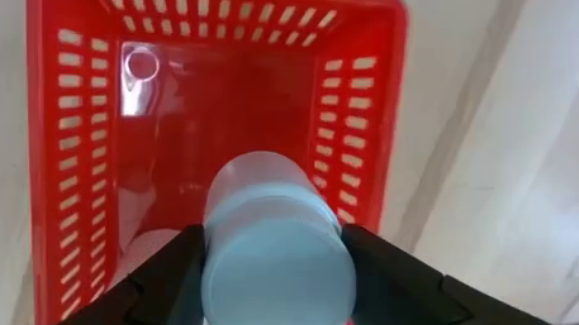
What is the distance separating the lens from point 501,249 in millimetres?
225

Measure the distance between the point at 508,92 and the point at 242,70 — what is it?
0.127 metres

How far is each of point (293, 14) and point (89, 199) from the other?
3.94 inches

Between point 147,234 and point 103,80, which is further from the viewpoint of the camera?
point 147,234

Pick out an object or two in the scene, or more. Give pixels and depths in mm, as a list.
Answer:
- red basket (219, 116): 179 mm

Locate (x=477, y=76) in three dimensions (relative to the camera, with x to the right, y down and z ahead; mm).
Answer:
(86, -40, 202)

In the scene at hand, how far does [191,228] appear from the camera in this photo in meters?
0.101

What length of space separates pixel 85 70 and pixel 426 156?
0.507ft

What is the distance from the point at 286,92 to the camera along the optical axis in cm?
18.2

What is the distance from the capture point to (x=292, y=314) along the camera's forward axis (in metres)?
0.089

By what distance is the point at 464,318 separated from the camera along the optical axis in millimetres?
63

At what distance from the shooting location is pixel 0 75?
6.37 inches

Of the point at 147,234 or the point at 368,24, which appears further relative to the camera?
the point at 147,234

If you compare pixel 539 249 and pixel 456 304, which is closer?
pixel 456 304

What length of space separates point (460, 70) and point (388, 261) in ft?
0.472

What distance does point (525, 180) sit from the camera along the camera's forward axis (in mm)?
218

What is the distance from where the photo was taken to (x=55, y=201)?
12.3 cm

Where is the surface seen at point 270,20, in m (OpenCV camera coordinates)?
(-0.007, -0.049, 0.145)
